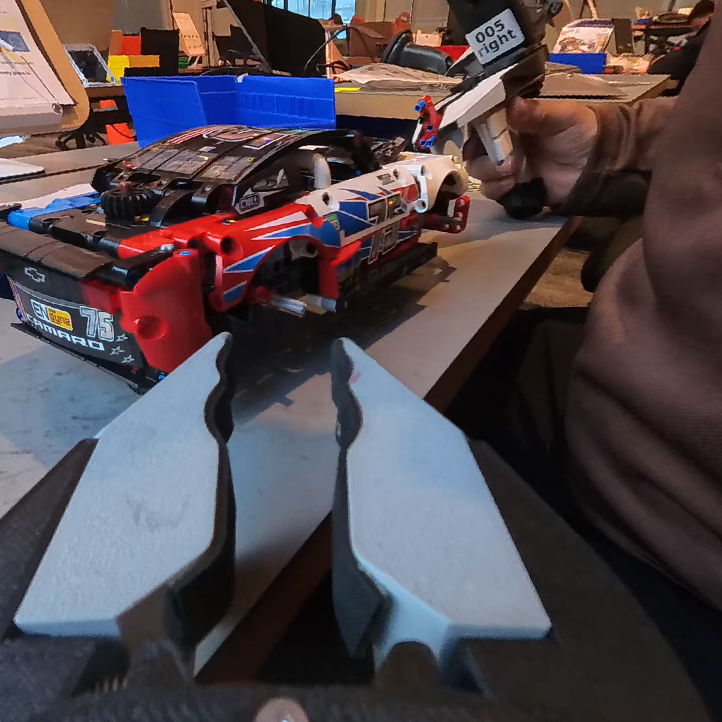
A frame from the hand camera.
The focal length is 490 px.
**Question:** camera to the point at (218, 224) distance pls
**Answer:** 173mm.

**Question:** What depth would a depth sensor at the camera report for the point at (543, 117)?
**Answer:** 432mm.

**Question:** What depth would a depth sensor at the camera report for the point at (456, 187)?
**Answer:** 323mm.

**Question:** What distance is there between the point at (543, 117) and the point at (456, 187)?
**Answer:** 163mm.

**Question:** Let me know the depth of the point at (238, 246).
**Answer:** 167mm.

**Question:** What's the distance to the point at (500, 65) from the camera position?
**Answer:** 437mm.

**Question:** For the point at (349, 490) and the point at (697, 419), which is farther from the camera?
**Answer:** The point at (697, 419).

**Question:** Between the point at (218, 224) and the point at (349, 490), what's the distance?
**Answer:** 126mm.

